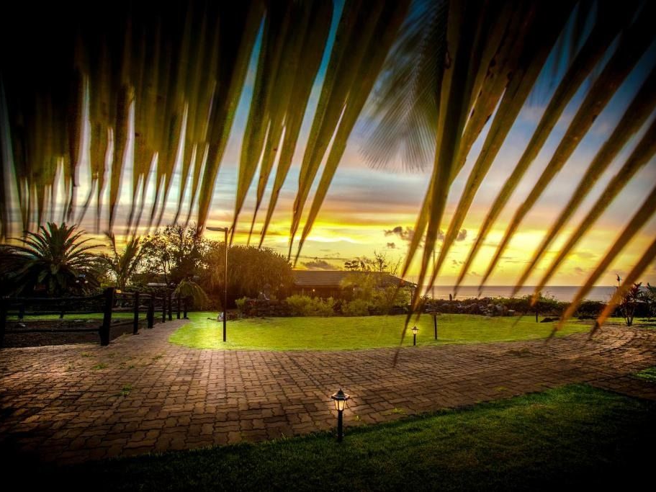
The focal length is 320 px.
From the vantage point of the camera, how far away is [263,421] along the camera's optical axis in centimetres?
442

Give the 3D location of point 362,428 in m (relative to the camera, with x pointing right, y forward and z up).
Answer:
(0.45, 4.19, -2.39)

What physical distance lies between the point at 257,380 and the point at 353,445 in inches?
118

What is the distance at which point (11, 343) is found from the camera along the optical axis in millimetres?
9651

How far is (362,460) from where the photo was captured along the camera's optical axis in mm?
3449

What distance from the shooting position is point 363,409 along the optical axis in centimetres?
486

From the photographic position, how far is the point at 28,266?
1938cm

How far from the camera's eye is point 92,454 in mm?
3476

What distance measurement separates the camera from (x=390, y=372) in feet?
22.5

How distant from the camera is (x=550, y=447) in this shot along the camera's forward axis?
370cm

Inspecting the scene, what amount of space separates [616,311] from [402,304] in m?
13.1

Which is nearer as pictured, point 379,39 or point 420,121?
point 379,39

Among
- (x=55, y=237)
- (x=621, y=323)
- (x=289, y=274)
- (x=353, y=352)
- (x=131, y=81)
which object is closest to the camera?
(x=131, y=81)

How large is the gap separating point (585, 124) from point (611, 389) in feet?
24.4

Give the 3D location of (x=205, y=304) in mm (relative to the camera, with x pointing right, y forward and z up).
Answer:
(-10063, 26329, -4805)

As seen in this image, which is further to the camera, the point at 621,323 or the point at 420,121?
the point at 621,323

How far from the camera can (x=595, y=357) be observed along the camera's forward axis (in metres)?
8.18

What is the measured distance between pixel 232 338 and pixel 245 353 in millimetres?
3395

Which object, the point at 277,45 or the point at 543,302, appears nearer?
the point at 277,45

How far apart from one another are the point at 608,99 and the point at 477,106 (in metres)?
0.18

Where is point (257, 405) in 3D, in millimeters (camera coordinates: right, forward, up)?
(-1091, 4951, -2472)

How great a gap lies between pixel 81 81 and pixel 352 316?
69.7 ft

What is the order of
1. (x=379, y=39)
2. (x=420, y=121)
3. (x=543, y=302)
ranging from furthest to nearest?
(x=543, y=302) > (x=420, y=121) > (x=379, y=39)
